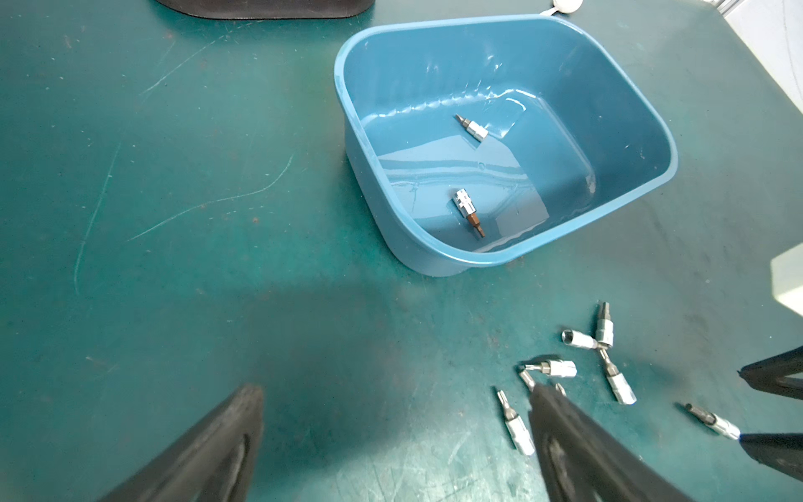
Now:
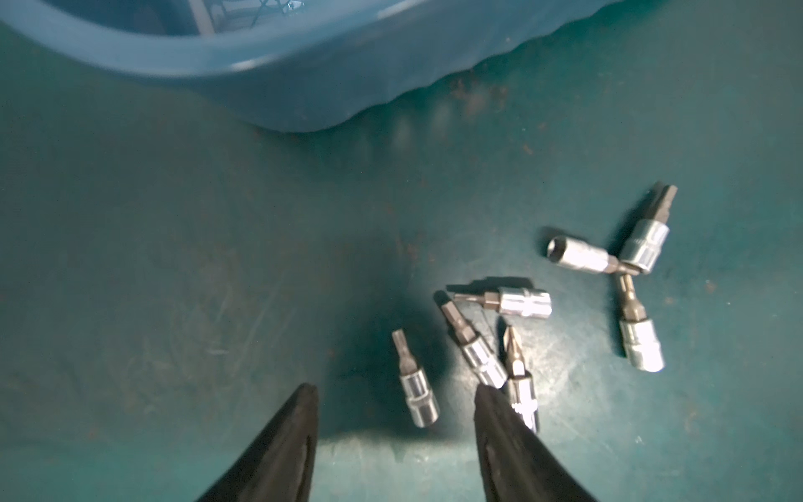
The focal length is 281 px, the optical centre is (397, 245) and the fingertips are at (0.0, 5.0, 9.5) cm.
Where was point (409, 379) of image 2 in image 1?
[511, 425]
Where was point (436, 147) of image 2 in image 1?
[497, 284]
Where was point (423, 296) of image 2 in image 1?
[507, 369]
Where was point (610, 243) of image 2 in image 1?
[589, 333]
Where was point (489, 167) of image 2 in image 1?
[524, 294]
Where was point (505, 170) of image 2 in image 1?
[531, 295]
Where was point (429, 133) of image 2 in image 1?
[493, 276]
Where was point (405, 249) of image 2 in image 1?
[492, 341]
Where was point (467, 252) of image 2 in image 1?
[524, 341]
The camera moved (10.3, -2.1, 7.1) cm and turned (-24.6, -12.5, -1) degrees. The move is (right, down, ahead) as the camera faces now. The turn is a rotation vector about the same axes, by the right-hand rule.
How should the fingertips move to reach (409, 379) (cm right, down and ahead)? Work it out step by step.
Match in image 1: (511, 425)
Lens distortion: small
Corrected for the turn = (511, 425) rotated by (24.6, 12.5, 1) degrees = (562, 297)
Disparity in x = 562 − 409 = 153 px
Pixels from centre = 562 − 397 = 165 px
Depth = (focal length × move right − pixels from centre × move ahead) / disparity = (281 × 10.3 − 165 × 7.1) / 153 = (2894.3 − 1171.5) / 153 = 1722.8 / 153 = 11.3 cm
Right of the camera ≈ 0.5 cm
Down from the camera ≈ 5.0 cm
Offset = (right, down, depth) − fingertips = (0.5, 5.0, 11.3) − (0.0, 5.0, 9.5) = (0.5, 0.0, 1.8) cm
Between the fingers? no
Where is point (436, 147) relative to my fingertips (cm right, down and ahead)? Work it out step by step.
Match in image 1: (497, 284)
Lens distortion: small
Corrected for the turn = (497, 284) rotated by (24.6, 12.5, 1) degrees = (579, 160)
Disparity in x = 579 − 436 = 143 px
Pixels from centre = 579 − 397 = 182 px
Depth = (focal length × move right − pixels from centre × move ahead) / disparity = (281 × 10.3 − 182 × 7.1) / 143 = (2894.3 − 1292.2) / 143 = 1602.1 / 143 = 11.2 cm
Right of the camera ≈ 1.5 cm
Down from the camera ≈ -3.6 cm
Offset = (right, down, depth) − fingertips = (1.5, -3.6, 11.2) − (0.0, 5.0, 9.5) = (1.5, -8.6, 1.7) cm
Between the fingers? no
